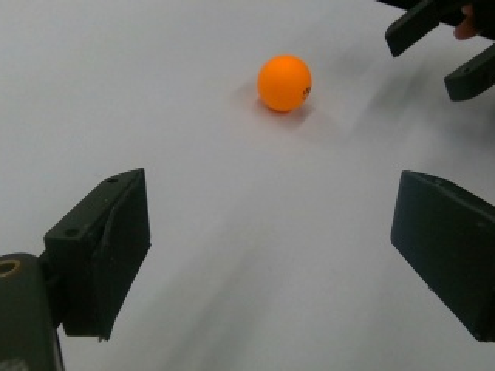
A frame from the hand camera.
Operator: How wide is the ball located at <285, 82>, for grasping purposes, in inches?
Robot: It's about 1.5 inches across.
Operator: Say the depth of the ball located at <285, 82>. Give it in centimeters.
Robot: I'd estimate 23.4 centimeters.
